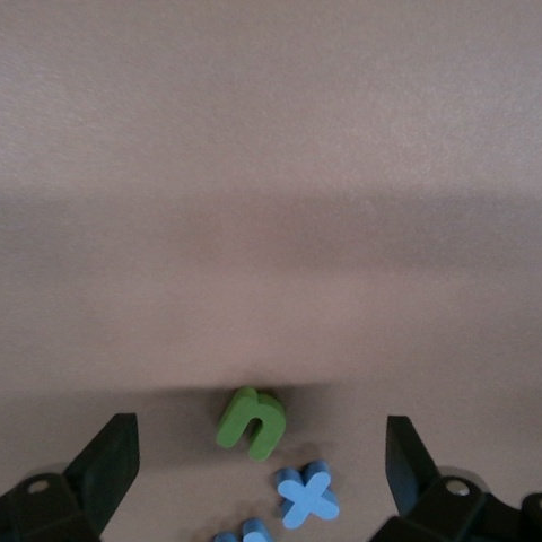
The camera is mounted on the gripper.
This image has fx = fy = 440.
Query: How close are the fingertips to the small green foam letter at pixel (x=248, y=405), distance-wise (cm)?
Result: 1.4 cm
